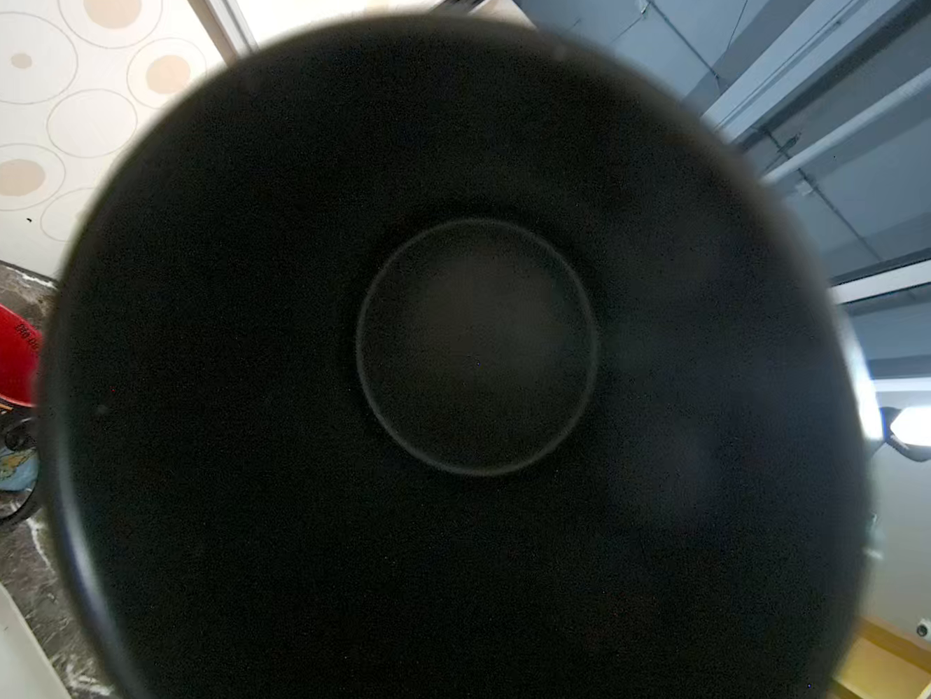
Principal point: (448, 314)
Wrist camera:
Question: What translation, in centimetres, carries the fingertip point onto the handle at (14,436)? Express it along the camera axes: x right, y down, z forward.
Answer: (-29.9, 2.5, 23.2)

